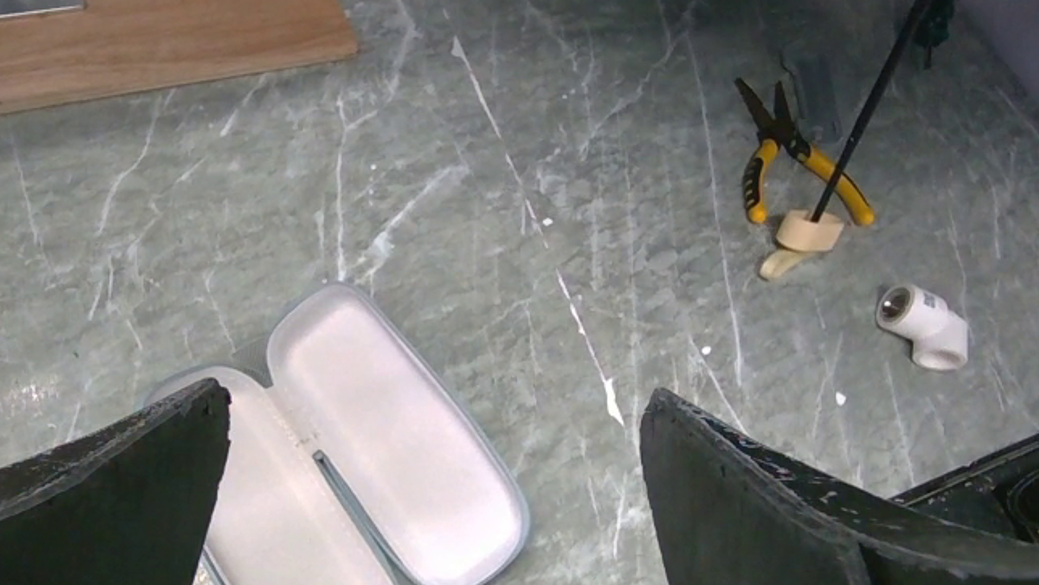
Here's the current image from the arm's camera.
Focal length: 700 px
1. Do you know how wide the white pipe elbow is?
0.036 meters.
2. How far away does the white pipe elbow sit from the point where this was shot?
0.501 meters.
3. Out of the tan handle and the open lavender-grey case, which is closer in?
The open lavender-grey case.
4. What's the distance between the tan handle at [807, 231] and the white pipe elbow at [920, 324]?
0.104 meters.
